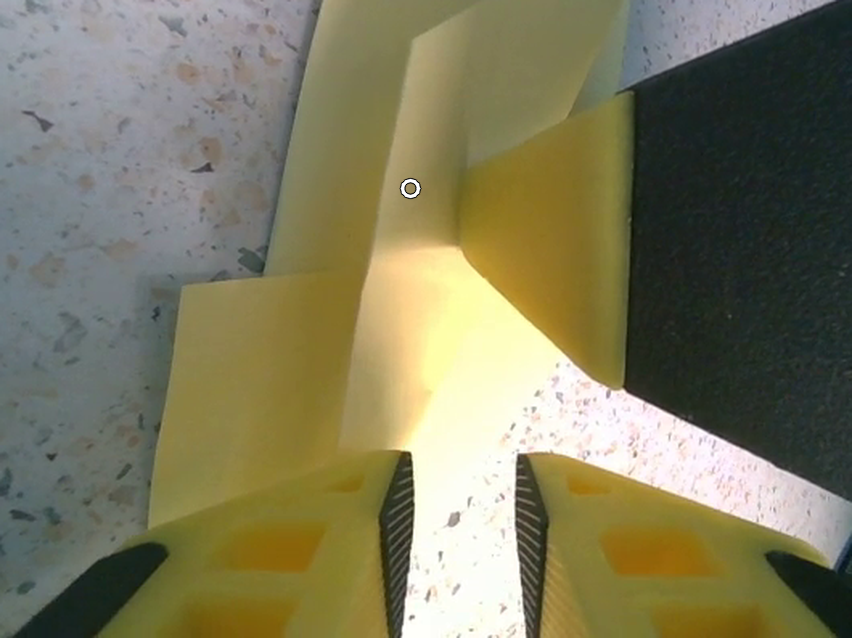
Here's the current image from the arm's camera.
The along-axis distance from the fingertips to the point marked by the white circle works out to 3.9 cm.
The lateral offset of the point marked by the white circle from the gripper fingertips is 1.0 cm to the left.
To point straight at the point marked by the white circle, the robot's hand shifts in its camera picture up.
